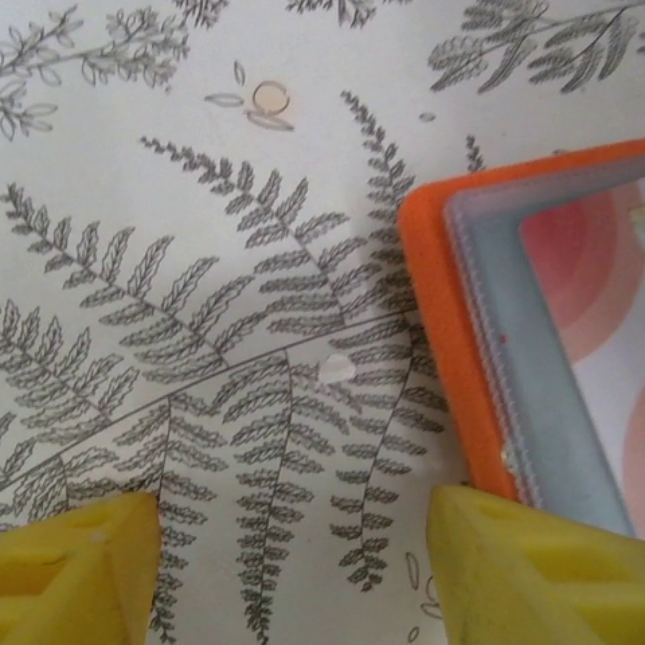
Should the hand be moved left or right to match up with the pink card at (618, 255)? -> Right.
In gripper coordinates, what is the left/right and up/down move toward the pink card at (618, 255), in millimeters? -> 59 millimetres to the right and 42 millimetres up.
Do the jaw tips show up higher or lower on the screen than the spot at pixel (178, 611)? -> Higher.
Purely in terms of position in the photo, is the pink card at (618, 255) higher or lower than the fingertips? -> Higher.
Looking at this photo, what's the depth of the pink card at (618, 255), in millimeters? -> 94 millimetres.
